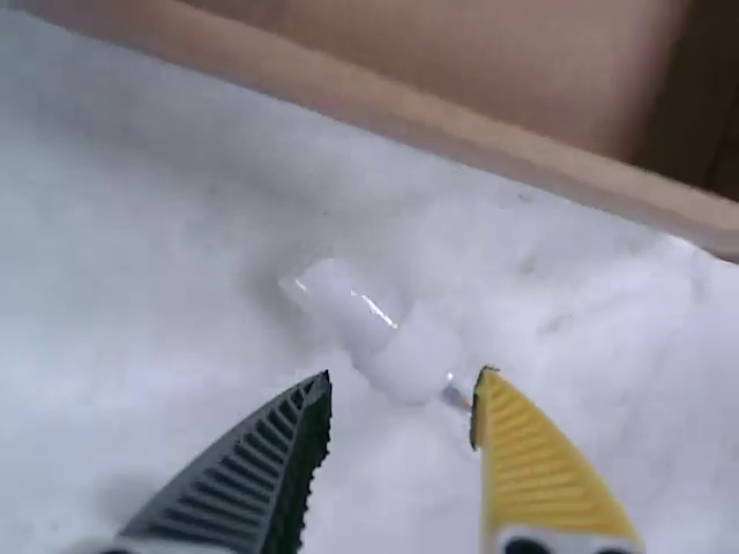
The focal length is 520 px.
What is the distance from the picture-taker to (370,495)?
16.3 centimetres

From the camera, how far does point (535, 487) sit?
89 millimetres

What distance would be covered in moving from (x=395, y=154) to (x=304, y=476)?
8.4cm

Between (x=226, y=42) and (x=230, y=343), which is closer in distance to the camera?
(x=226, y=42)

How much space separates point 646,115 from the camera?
147 mm

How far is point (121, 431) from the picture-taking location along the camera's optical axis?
143mm

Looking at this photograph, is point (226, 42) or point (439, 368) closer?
point (226, 42)

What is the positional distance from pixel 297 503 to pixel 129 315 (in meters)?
0.07

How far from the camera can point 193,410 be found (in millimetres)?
145

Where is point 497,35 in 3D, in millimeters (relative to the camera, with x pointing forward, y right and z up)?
(137, 33, 63)

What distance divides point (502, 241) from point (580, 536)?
0.284ft

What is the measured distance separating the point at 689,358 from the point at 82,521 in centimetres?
19.4

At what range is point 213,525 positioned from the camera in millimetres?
80

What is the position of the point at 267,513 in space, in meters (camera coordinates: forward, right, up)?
(0.084, -0.017, -0.038)

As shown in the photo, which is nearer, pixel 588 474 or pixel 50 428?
pixel 588 474

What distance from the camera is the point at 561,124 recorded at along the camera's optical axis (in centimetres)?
14.3

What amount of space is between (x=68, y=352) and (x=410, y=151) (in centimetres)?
10.4

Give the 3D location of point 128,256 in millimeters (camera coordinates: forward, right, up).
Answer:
(132, -61, 5)

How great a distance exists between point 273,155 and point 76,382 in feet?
0.26

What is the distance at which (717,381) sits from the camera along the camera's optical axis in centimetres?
17.5

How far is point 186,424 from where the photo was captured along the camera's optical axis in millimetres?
145
